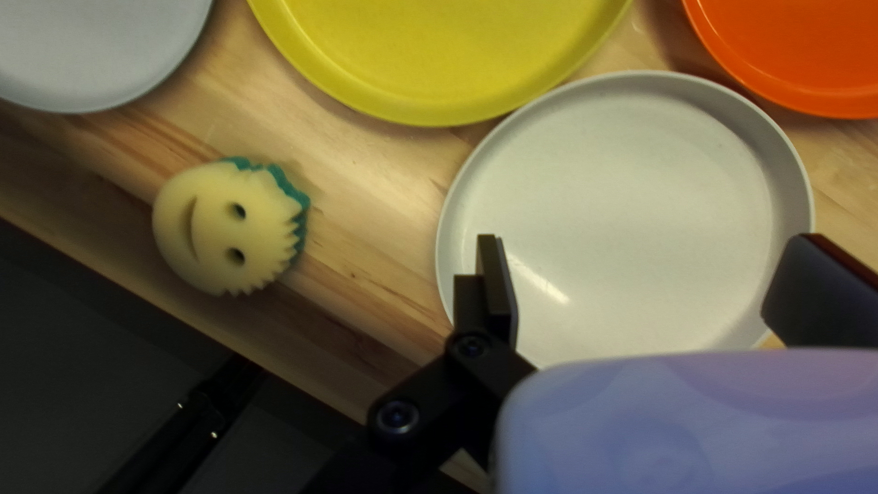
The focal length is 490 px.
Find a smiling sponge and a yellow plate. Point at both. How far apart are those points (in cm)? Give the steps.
Smiling sponge: at (230, 208), depth ≈ 33.8 cm
Yellow plate: at (428, 62), depth ≈ 32.2 cm
Difference in the image plane ≈ 16.8 cm
Depth difference = 33.8 − 32.2 = 1.6 cm
Distance = √(difference in the image plane² + depth difference²) = √(16.8² + 1.6²) = 16.9 cm
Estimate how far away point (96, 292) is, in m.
0.505
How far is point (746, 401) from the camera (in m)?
0.071
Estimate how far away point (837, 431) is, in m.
0.066
